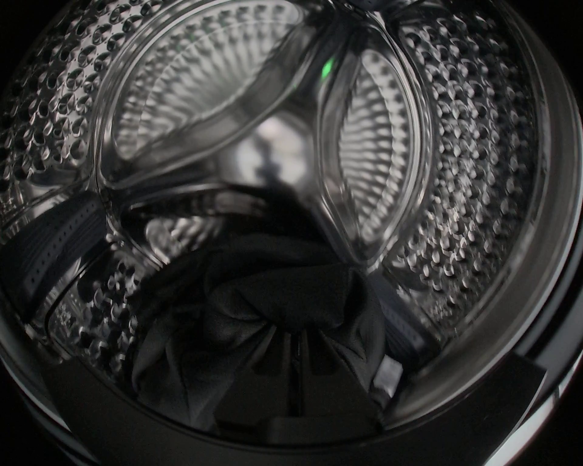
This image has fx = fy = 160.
Work out how far the point at (x=429, y=160) is from the camera's viewpoint. Report lengths in m. Return JSON.
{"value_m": 0.190}
what depth is the point at (x=421, y=156) at
Report lengths in m. Return JSON.
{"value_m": 0.200}
How far away does the point at (x=170, y=257) sit from the point where this was shot (m)? Return JSON.
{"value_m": 0.201}
